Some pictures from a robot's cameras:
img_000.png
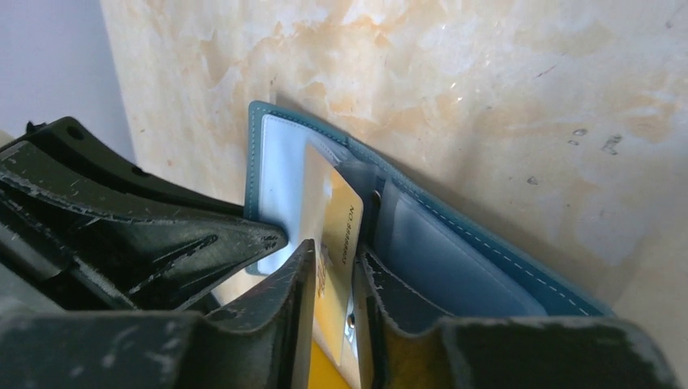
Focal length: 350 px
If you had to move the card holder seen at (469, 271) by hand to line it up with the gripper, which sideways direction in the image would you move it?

left

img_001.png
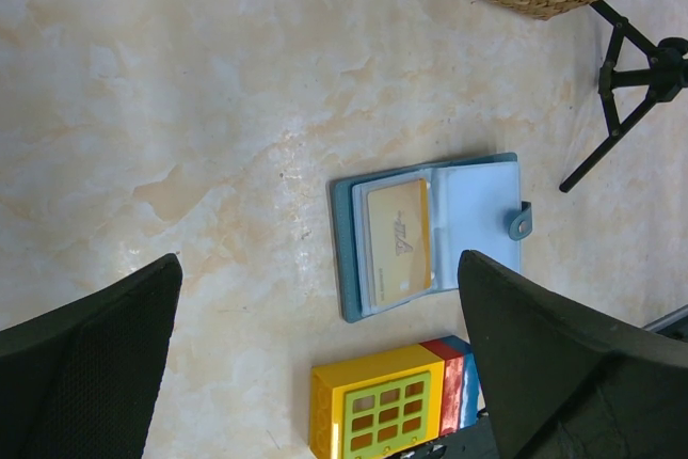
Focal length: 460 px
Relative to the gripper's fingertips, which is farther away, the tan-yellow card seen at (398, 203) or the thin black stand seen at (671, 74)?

the thin black stand

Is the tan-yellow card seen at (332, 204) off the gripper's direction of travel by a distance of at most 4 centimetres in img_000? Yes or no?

yes

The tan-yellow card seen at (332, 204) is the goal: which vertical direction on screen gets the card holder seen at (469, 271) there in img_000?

up

